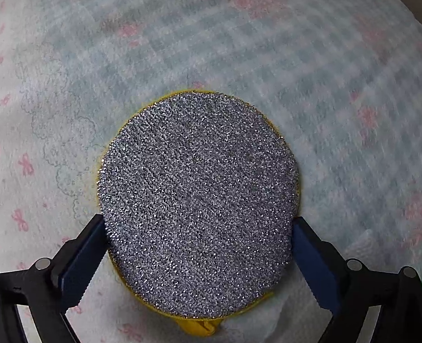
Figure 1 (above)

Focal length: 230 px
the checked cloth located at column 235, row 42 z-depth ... 12 cm
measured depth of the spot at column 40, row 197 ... 10 cm
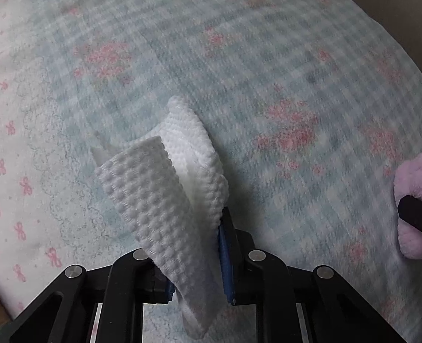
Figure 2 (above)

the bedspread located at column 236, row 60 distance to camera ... 17 cm
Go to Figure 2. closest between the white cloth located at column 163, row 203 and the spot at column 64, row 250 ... the white cloth located at column 163, row 203
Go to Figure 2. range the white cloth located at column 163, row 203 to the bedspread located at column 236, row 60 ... 14 cm
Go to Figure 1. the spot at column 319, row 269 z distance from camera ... 8 cm
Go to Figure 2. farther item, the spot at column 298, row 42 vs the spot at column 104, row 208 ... the spot at column 298, row 42
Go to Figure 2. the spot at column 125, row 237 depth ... 13 cm
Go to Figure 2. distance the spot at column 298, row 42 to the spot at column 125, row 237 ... 22 cm
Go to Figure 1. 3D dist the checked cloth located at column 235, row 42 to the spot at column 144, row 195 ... 10 cm
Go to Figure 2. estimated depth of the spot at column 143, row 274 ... 8 cm
